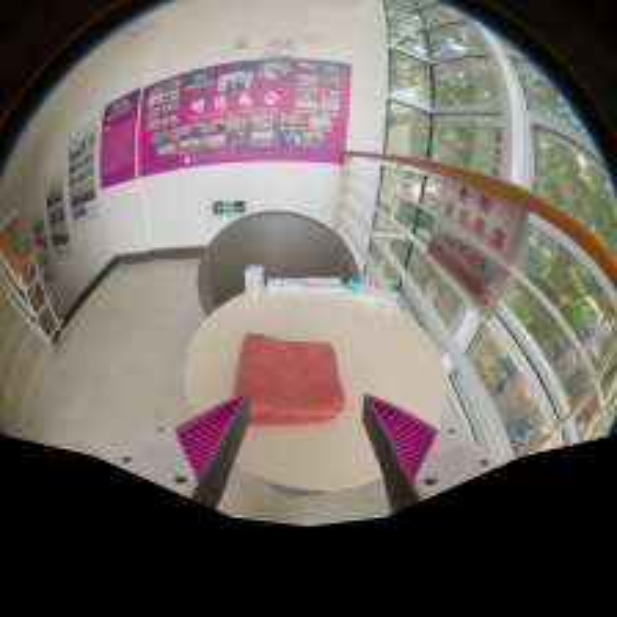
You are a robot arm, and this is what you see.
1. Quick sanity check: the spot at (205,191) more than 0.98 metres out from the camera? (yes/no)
yes
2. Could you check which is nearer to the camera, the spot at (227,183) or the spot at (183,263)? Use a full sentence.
Of the spot at (183,263) and the spot at (227,183), the one nearer the lens is the spot at (227,183).
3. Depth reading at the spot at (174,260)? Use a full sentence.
The distance from the camera to the spot at (174,260) is 2.47 metres.
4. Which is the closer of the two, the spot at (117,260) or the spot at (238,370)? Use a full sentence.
Weighing the spot at (117,260) against the spot at (238,370) for camera distance, the nearer is the spot at (238,370).
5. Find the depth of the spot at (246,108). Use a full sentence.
Relative to the camera, the spot at (246,108) sits at a depth of 1.60 metres.
